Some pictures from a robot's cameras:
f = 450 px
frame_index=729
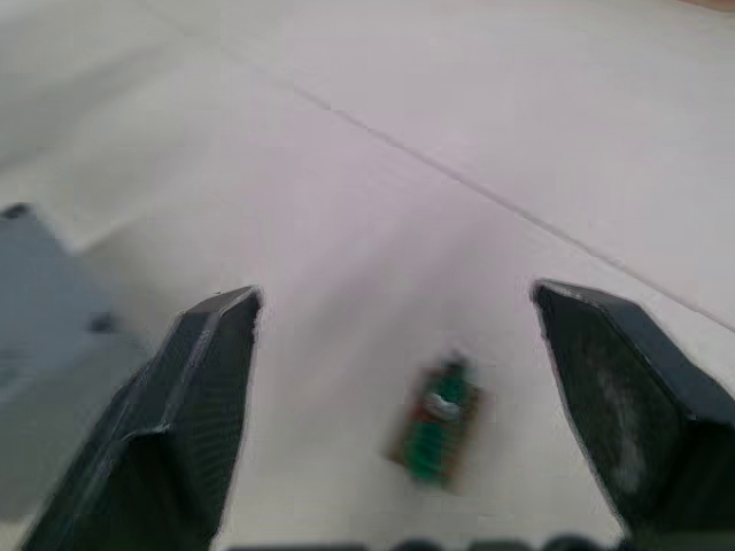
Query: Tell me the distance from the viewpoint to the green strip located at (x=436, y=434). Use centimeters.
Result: 15.3cm.
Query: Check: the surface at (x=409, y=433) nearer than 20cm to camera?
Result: Yep.
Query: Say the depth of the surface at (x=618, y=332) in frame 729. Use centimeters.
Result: 7.0cm.
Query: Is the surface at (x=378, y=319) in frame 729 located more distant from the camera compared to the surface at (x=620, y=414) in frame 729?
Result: Yep.
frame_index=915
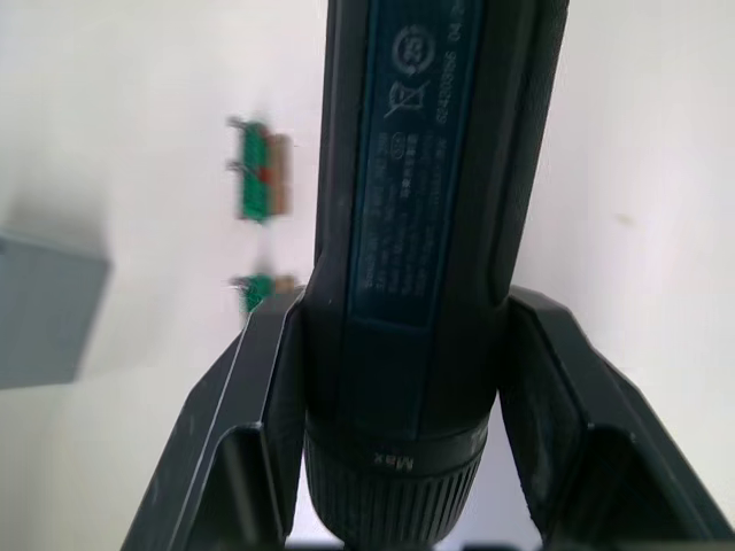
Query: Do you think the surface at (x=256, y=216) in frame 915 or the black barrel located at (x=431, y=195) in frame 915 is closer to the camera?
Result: The black barrel located at (x=431, y=195) in frame 915.
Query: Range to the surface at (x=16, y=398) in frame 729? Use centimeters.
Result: 12.2cm.
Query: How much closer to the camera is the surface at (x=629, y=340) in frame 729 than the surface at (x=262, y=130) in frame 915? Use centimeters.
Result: 16.4cm.
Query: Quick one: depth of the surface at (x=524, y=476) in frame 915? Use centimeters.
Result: 7.7cm.
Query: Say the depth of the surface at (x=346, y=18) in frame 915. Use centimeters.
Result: 6.3cm.
